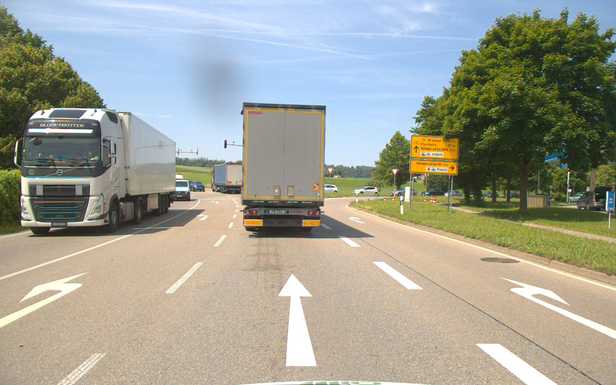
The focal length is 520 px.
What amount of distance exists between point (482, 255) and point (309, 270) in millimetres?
5017

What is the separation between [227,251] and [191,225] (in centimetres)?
801

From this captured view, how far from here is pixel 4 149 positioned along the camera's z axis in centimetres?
3086

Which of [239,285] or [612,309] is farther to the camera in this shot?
[239,285]

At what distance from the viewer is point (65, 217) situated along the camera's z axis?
634 inches

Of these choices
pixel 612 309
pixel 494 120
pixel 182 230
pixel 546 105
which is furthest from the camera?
pixel 494 120

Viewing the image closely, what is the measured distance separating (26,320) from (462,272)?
7.32 meters

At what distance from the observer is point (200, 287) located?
7963mm

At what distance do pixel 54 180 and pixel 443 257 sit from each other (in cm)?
1165

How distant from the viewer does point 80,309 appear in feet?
21.1

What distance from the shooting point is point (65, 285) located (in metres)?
8.00

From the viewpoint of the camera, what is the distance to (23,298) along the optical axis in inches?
279

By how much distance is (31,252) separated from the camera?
12.0m

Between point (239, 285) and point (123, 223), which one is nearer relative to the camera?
point (239, 285)

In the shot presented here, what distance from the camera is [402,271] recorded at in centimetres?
981

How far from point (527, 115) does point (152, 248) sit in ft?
68.1

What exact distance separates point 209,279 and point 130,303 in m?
1.93

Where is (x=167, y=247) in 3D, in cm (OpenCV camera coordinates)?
(-363, 139, 1294)

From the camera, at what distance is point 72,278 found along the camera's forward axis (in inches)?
338

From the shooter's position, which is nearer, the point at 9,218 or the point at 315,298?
the point at 315,298

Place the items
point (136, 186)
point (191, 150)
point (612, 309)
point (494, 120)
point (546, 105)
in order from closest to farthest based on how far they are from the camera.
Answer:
point (612, 309) → point (136, 186) → point (546, 105) → point (494, 120) → point (191, 150)

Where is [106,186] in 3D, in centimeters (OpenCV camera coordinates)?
(-652, -8, 1635)

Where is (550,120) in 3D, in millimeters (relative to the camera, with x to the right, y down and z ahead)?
(11815, -3269, 25749)
